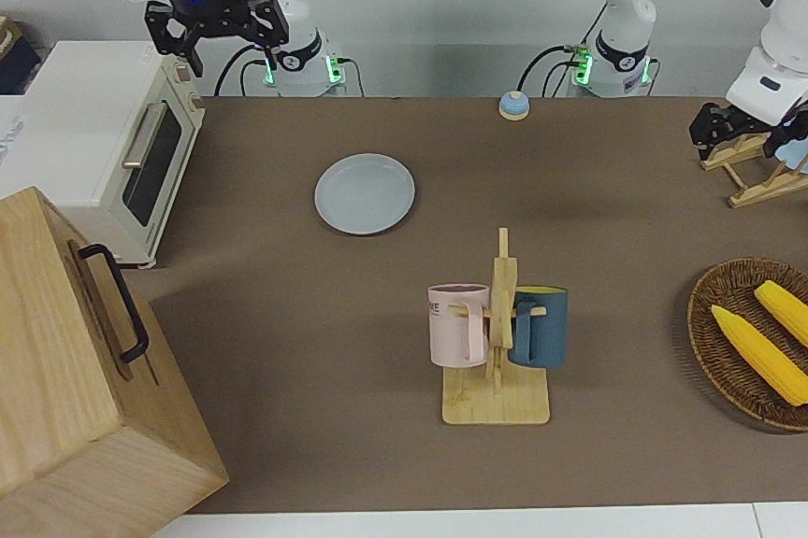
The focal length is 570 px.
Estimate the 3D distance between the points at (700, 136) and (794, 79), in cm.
15.8
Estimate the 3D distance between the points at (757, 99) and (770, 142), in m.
0.208
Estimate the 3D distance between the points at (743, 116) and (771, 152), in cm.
11.0
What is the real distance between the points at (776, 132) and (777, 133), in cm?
0.4
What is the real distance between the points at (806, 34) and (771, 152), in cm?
26.1
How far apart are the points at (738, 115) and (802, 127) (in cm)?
9.7
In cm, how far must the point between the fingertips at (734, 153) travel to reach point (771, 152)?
4.7
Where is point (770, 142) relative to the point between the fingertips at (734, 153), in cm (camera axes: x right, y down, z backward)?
4.2, -1.4, 1.8
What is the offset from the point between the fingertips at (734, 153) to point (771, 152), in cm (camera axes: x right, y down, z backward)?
4.4, 0.0, 2.1
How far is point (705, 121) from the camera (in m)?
0.759
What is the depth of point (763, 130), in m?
0.768
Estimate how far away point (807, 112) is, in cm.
74.3
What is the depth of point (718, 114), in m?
0.747
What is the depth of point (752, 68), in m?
0.652
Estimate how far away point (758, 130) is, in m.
0.768
